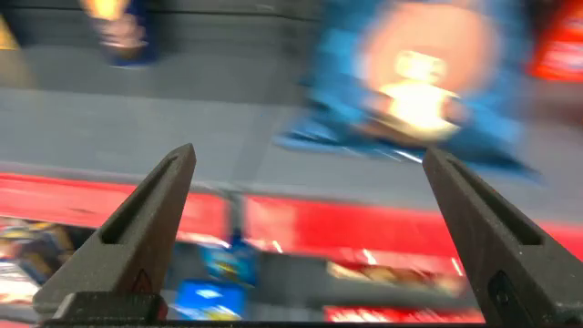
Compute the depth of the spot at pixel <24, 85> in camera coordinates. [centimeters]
It's roughly 36.6 cm from the lens.
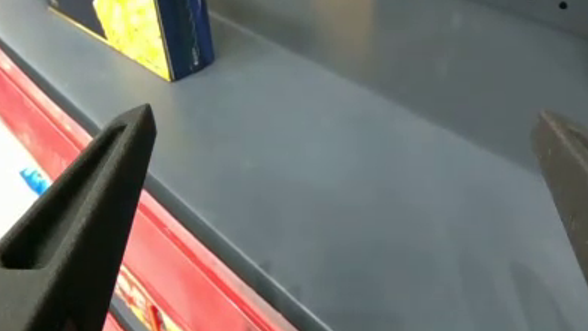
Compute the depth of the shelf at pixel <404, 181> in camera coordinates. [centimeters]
It's roughly 23.9 cm from the lens.
